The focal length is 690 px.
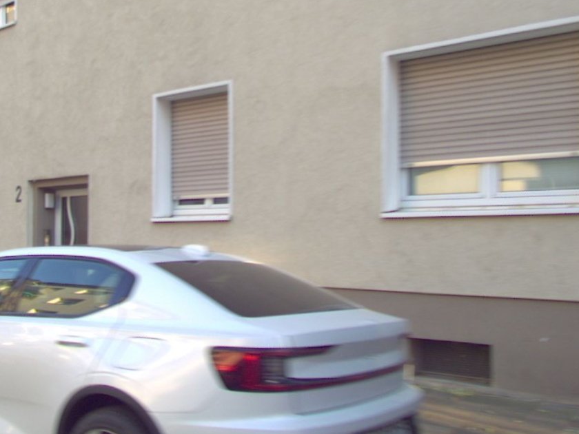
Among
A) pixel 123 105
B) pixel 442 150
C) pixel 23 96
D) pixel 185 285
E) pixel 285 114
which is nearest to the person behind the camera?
pixel 185 285

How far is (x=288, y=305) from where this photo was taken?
136 inches

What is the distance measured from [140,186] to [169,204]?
473mm

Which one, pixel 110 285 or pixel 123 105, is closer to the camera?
pixel 110 285

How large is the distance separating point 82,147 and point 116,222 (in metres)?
1.26

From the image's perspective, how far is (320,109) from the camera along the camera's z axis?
7.45 m

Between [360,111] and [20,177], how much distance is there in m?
5.65

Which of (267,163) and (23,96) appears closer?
(267,163)

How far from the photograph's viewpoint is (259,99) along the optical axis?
25.6 feet

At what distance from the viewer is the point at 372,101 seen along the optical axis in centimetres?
708

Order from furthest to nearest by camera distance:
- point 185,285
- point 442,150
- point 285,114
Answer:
point 285,114 → point 442,150 → point 185,285

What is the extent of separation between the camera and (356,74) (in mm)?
7243

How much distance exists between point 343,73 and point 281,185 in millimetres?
1312

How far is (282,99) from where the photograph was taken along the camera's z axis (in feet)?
25.2

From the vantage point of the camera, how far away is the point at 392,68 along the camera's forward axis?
7380mm

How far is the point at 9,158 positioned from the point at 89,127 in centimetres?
187

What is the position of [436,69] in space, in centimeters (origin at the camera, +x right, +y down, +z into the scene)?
(140, -139, 708)

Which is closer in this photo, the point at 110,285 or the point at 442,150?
the point at 110,285

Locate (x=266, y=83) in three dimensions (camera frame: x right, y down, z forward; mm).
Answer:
(-261, -1451, 7769)

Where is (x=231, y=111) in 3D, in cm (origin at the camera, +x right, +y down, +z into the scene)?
(-68, -119, 805)

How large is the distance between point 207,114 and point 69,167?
2.37 meters

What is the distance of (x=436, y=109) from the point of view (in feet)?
23.3

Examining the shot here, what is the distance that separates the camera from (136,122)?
28.9 feet
